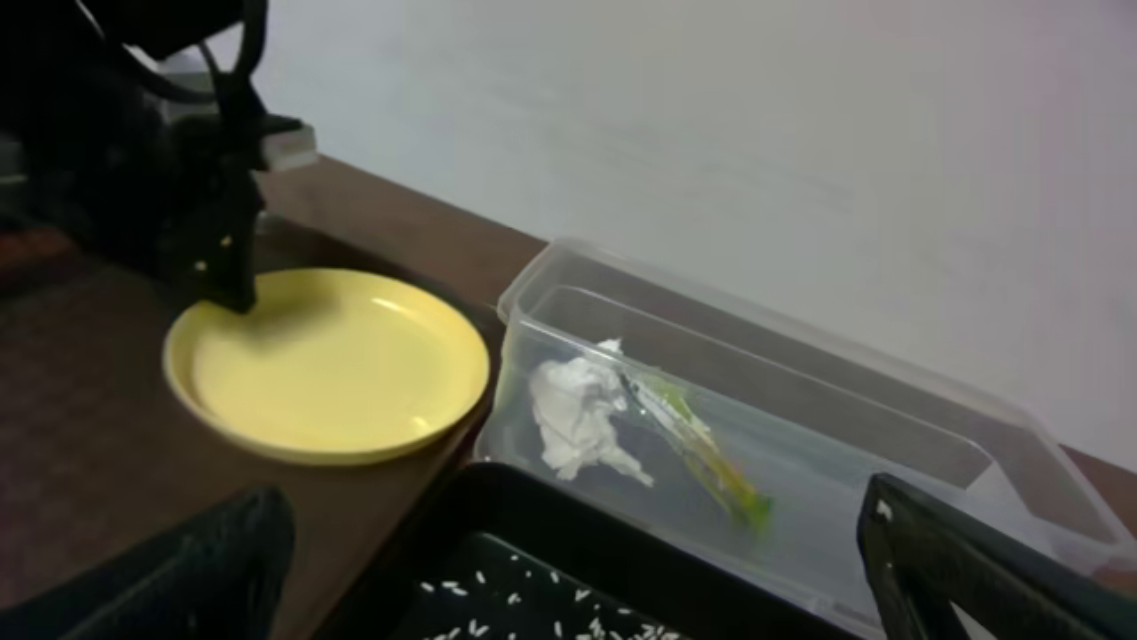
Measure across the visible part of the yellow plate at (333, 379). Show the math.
True size ≈ 18.3 cm
Opposite edges: (164, 366), (487, 366)
Apparent size = 487 - 164 = 323 px
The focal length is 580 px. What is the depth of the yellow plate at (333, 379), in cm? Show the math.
Depth = focal length × true size / apparent size = 580 × 18.3 / 323 = 32.9 cm
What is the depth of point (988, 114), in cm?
47.6
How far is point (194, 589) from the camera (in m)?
0.07
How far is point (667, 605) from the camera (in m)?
0.27
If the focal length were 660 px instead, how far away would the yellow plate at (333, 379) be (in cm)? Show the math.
Depth = focal length × true size / apparent size = 660 × 18.3 / 323 = 37.4 cm
